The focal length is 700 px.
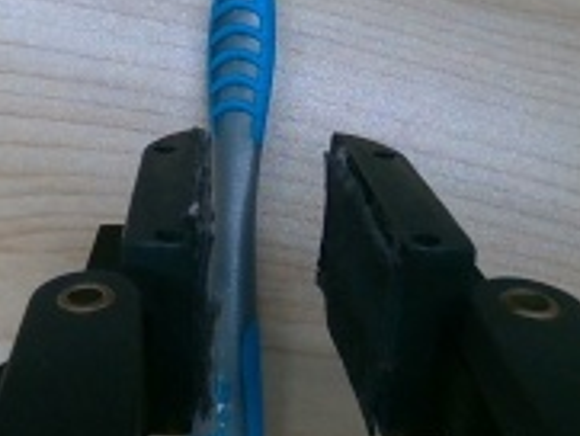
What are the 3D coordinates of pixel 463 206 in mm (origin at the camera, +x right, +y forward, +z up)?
(33, 140, 2)

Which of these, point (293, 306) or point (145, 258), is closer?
point (145, 258)

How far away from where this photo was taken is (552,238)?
5.59 inches

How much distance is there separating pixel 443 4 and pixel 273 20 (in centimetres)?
3.8

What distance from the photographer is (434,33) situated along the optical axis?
14.4cm

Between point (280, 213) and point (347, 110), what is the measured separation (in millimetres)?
25

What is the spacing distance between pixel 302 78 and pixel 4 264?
0.068m

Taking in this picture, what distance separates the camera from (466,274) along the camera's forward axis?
78 mm

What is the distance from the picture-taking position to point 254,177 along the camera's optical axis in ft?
0.410

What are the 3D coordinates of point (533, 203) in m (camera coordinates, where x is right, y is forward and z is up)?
(0.047, 0.142, 0.003)

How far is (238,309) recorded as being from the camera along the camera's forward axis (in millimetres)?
122

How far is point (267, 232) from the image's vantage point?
0.134 metres

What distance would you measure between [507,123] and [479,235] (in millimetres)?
24

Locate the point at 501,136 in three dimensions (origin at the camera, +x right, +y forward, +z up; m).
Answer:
(0.042, 0.143, 0.017)

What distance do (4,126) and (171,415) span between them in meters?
0.074

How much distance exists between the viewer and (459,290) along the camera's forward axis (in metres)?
0.078

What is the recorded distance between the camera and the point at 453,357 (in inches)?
3.15

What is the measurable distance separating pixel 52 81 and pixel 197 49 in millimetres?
29

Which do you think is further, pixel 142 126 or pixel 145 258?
pixel 142 126

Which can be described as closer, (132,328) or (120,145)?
(132,328)

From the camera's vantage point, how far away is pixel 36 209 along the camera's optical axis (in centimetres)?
12.8
